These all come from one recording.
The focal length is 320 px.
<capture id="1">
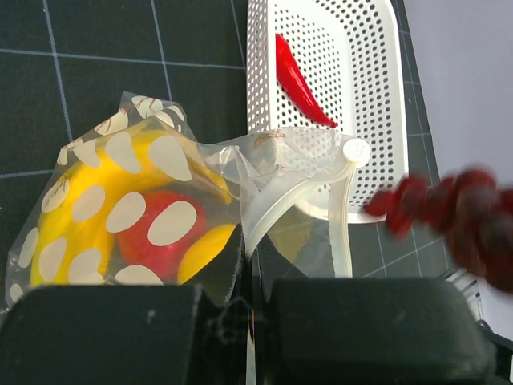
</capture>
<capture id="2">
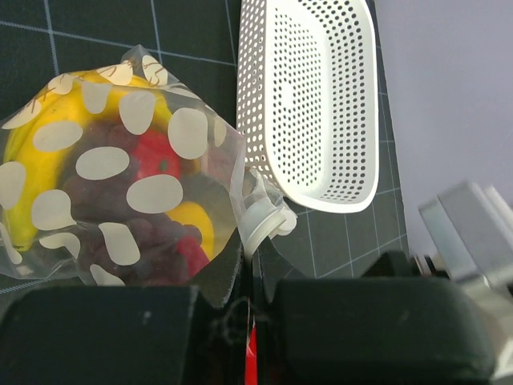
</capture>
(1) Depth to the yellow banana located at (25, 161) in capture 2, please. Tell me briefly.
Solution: 7.9 inches or so.
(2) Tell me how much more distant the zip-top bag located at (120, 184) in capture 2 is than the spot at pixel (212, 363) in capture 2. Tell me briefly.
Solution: 5.9 inches, approximately.
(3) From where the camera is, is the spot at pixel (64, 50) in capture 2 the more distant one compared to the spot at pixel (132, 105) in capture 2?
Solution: yep
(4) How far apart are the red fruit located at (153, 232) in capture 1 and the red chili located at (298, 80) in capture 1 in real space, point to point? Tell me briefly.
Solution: Looks like 11.4 inches.
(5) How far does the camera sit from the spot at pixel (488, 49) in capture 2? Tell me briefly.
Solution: About 24.3 inches.
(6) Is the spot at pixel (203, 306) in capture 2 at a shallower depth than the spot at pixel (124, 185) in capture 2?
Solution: yep
